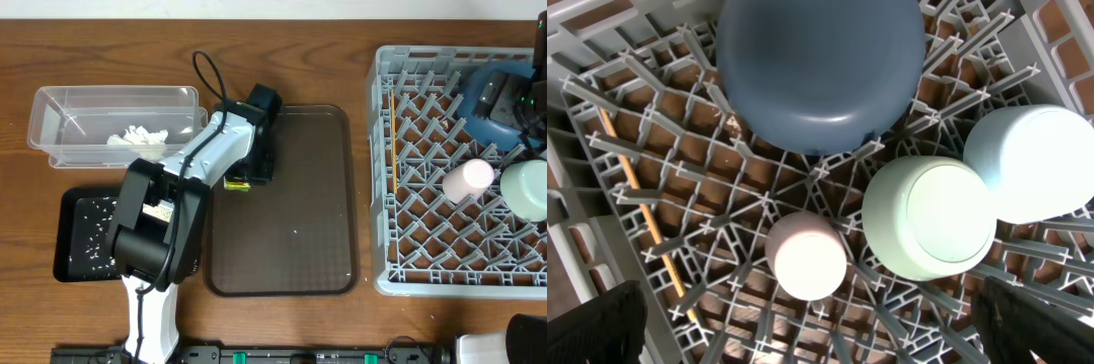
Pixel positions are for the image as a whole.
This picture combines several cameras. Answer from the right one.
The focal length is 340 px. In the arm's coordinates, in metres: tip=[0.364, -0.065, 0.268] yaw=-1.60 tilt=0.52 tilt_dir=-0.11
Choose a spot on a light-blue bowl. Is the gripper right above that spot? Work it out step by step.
Light-blue bowl: at (1037, 161)
Spot straight below the gripper: (794, 249)
Offset right in the picture ~ 0.212 m
Offset up in the picture ~ 0.075 m
Picture right, in the arm's axes = (cos(yaw), sin(yaw)) = (cos(-1.60), sin(-1.60)) = (-0.029, -1.000)
Picture up, in the arm's axes = (-sin(yaw), cos(yaw)) = (1.000, -0.029)
Move = offset right * picture right + offset up * picture up = 0.212 * (-0.029, -1.000) + 0.075 * (1.000, -0.029) = (0.069, -0.214) m
Target = tip + move = (0.364, -0.065) + (0.069, -0.214) = (0.433, -0.279) m
Length of the move = sqrt(0.069**2 + (-0.214)**2) = 0.225 m
Lined up (within 0.02 m)? 0.225 >= 0.02, so no
